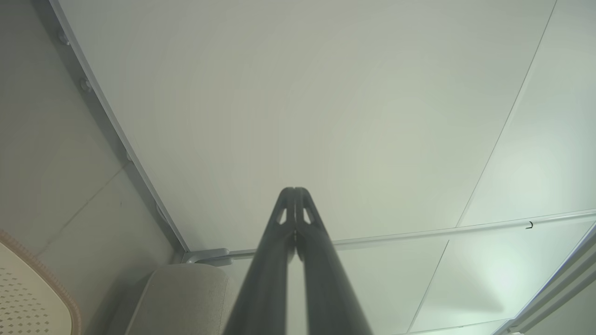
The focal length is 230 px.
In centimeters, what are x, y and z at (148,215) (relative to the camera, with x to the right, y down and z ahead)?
(-58.7, 14.7, 87.0)

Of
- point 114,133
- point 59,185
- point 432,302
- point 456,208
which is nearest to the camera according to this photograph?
point 59,185

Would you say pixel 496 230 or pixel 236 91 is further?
pixel 496 230

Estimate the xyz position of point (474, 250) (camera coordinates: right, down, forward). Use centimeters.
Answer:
(81.5, 34.0, 102.8)

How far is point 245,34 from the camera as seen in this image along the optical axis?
1.725 ft

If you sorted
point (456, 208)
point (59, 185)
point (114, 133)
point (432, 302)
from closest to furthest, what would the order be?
1. point (59, 185)
2. point (114, 133)
3. point (456, 208)
4. point (432, 302)

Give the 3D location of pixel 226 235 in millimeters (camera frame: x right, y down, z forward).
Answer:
(-290, 235, 915)

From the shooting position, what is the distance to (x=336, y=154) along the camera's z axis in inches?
29.09

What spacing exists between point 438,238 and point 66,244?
50.19 inches

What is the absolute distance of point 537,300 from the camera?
52.61 inches

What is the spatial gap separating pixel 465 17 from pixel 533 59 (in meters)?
0.266

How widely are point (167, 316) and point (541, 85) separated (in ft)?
4.053

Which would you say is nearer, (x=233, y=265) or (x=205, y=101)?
(x=205, y=101)

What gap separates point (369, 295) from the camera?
120.5 centimetres

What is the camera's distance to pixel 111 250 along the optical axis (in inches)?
26.36

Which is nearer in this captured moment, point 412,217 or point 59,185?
point 59,185

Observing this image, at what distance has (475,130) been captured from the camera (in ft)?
2.381

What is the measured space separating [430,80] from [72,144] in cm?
99.2

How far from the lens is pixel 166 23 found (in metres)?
0.497

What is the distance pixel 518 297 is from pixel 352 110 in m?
1.689

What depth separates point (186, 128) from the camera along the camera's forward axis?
2.109 feet

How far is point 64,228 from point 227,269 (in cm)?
63.3

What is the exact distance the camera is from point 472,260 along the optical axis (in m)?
1.074
